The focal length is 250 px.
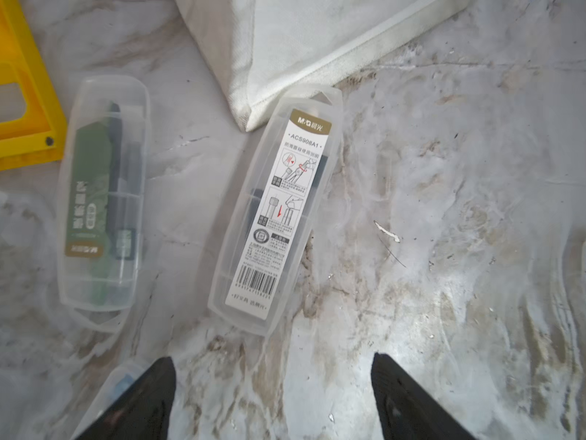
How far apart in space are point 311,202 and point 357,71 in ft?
0.30

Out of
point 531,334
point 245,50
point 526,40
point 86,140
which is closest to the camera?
point 245,50

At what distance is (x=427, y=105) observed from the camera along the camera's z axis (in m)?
0.17

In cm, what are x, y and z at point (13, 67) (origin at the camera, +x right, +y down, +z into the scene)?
(-17.1, -8.8, 14.2)

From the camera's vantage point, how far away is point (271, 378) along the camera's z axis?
0.14 m

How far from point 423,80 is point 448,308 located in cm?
13.8

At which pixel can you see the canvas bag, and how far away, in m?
(289, 45), 0.123 m

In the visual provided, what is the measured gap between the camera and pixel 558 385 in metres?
0.16

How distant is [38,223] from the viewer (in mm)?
144

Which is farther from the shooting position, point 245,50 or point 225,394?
point 225,394

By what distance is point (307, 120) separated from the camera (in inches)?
5.67

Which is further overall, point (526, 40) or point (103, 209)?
point (526, 40)

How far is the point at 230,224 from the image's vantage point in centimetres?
14.2

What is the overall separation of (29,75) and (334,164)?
0.19 meters

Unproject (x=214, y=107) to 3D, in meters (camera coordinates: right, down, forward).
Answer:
(-0.052, -0.068, 0.160)

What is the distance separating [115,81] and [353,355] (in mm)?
216

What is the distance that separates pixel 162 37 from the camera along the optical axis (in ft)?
0.53

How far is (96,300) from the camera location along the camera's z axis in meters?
0.13
